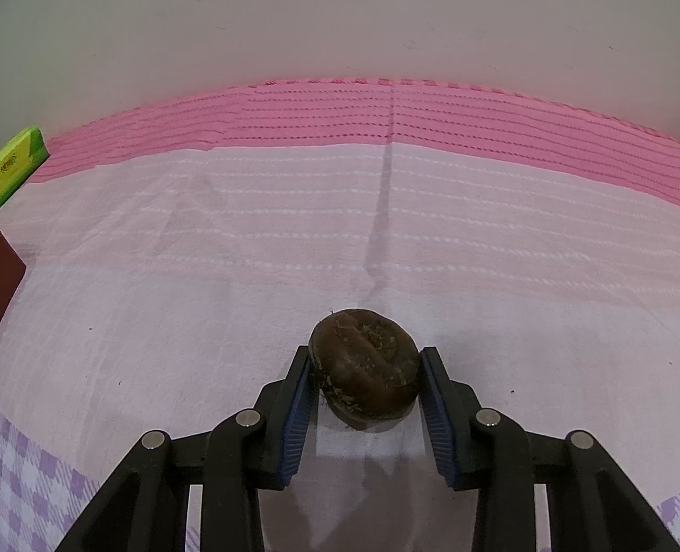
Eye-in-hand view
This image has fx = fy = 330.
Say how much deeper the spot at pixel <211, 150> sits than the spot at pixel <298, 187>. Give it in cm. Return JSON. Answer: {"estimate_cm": 4.0}
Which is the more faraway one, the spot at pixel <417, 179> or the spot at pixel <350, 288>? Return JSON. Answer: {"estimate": "spot at pixel <417, 179>"}
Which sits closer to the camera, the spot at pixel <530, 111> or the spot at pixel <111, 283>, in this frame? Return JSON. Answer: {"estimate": "spot at pixel <111, 283>"}
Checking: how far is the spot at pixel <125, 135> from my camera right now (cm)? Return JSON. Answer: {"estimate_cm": 28.7}
